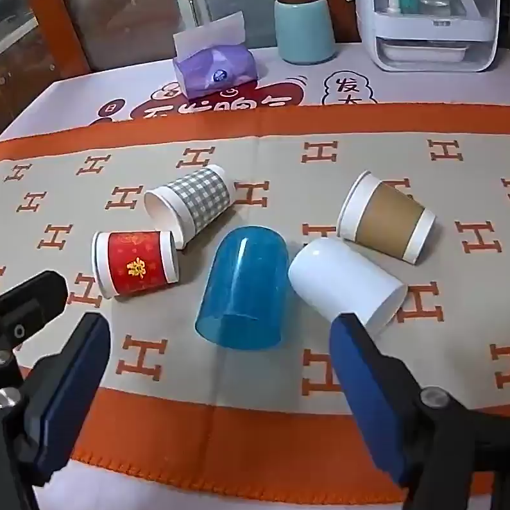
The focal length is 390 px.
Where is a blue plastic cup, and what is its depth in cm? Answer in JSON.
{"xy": [241, 313], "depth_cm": 30.6}
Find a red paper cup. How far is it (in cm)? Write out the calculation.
Position in the image: (130, 261)
Edges: (92, 265), (177, 262)
Apparent size = √((177 - 92)² + (265 - 262)²) = 85 px
True size ≈ 8.4 cm
Distance = focal length · true size / apparent size = 390 · 8.4 / 85 = 38.5 cm
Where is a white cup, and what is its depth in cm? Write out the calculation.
Position in the image: (330, 276)
Edges: (323, 317), (364, 257)
Apparent size = √((364 - 323)² + (317 - 257)²) = 73 px
True size ≈ 6.2 cm
Distance = focal length · true size / apparent size = 390 · 6.2 / 73 = 33.1 cm
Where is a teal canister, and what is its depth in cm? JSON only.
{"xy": [305, 38], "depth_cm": 66.7}
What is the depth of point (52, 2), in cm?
79.8
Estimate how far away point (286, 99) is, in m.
0.630
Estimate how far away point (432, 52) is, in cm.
58.0
